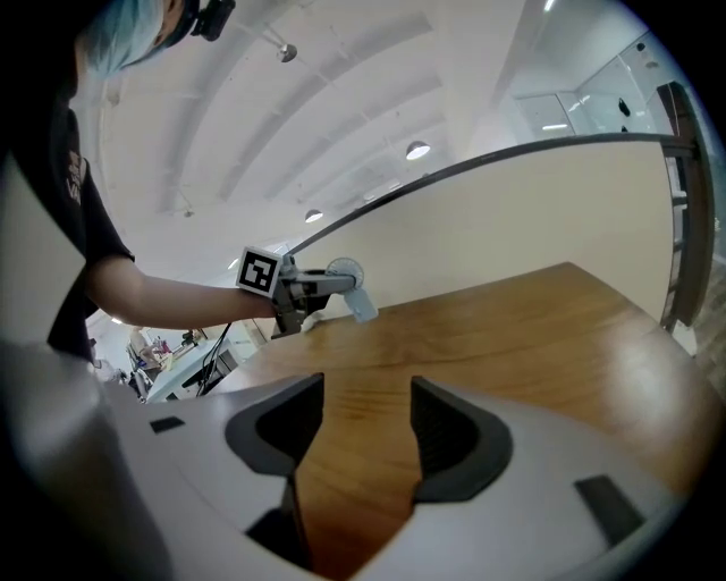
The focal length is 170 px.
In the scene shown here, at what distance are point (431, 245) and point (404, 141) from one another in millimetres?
5222

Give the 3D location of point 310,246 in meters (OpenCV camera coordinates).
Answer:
(-0.173, -0.141, 0.510)

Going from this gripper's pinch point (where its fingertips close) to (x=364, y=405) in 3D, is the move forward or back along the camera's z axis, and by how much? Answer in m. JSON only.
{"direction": "forward", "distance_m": 0.101}

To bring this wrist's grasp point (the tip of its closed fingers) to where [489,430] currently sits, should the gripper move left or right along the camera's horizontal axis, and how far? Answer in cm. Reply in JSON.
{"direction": "right", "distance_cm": 4.5}

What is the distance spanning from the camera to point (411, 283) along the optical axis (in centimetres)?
43.1

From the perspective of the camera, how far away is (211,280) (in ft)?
11.62

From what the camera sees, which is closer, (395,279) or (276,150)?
(395,279)

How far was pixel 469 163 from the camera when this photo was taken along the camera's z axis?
28.1 cm

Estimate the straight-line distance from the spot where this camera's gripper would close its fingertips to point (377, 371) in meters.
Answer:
0.17

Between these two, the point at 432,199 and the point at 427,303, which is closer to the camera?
the point at 432,199

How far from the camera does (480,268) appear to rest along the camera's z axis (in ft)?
1.14

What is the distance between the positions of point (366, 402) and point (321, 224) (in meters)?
6.52

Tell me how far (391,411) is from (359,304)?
18.0 cm

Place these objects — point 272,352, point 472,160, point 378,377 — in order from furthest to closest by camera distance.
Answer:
point 272,352 > point 472,160 > point 378,377

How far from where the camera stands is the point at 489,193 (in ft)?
0.93

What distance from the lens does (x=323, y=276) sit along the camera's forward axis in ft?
0.93

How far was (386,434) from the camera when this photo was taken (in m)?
0.16

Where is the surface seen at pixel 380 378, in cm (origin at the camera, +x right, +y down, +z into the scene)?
(2.3, 13.3, 24.5)

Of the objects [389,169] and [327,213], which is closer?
[389,169]

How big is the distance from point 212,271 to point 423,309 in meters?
5.08

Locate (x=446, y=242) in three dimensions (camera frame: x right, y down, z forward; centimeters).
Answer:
(18.4, -11.3, 36.0)

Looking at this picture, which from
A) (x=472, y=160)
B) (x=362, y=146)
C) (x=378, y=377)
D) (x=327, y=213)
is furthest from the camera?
(x=327, y=213)

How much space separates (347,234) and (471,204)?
1.016 ft

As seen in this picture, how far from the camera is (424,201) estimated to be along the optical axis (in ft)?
1.13

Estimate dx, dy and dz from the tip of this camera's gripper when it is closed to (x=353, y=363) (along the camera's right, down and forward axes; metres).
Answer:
(-0.016, 0.082, 0.200)

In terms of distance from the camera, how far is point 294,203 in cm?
505.9

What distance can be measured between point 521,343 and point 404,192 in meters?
0.37
